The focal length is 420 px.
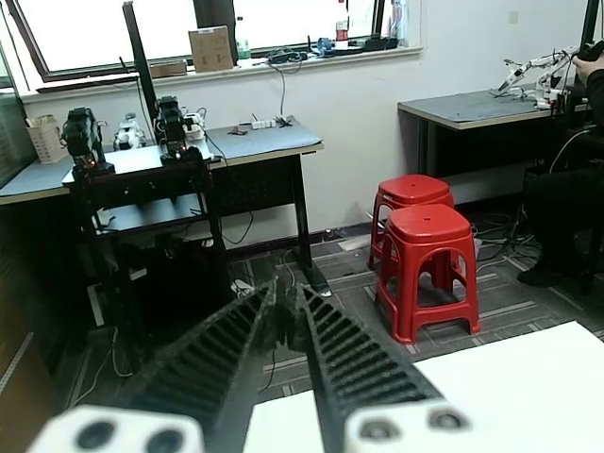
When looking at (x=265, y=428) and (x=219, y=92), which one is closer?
(x=265, y=428)

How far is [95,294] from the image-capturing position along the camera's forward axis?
192.2 centimetres

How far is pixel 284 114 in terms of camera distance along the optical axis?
210.9 centimetres

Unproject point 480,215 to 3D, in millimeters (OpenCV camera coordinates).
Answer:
(1009, -66, 2528)

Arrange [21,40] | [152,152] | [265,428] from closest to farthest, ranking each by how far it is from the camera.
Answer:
[265,428]
[152,152]
[21,40]

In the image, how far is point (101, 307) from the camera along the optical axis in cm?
193.0

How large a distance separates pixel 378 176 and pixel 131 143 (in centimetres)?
134.8

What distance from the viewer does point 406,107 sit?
219.1 centimetres

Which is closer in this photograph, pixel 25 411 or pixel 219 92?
pixel 25 411

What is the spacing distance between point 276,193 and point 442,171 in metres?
0.878

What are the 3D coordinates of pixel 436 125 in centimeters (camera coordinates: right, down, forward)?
(61.3, -49.6, 207.7)

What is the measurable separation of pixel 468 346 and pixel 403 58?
55.93 inches

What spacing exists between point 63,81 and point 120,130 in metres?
0.685

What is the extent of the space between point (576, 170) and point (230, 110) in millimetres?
1502

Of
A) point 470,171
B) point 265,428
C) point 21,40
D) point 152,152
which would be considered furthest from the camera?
point 470,171

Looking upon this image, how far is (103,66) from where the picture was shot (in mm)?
1980

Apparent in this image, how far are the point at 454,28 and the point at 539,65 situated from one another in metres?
0.461

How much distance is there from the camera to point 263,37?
208.0cm

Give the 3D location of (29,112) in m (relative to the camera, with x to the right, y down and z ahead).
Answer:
(-1.217, -0.494, 1.844)

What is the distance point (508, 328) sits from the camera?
168.6 cm

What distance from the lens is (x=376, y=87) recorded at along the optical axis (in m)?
2.176

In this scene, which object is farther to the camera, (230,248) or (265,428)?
(230,248)

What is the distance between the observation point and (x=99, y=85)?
1.863 metres
